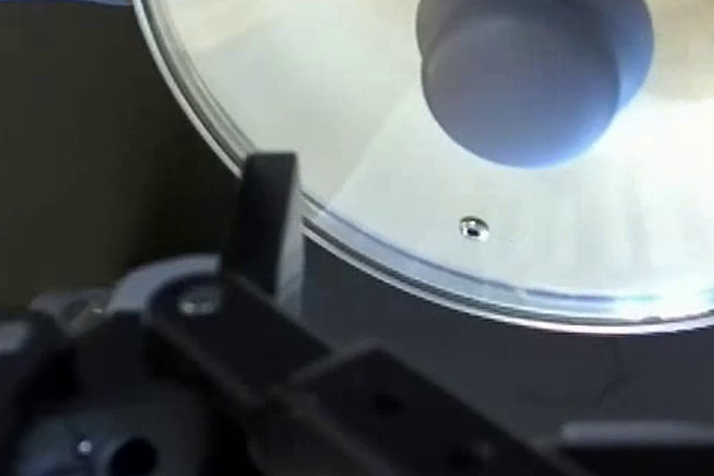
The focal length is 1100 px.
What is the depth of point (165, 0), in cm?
36.6
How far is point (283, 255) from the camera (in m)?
0.131
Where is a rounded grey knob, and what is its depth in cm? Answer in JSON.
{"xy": [531, 48], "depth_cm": 27.6}
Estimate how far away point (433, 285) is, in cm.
38.7
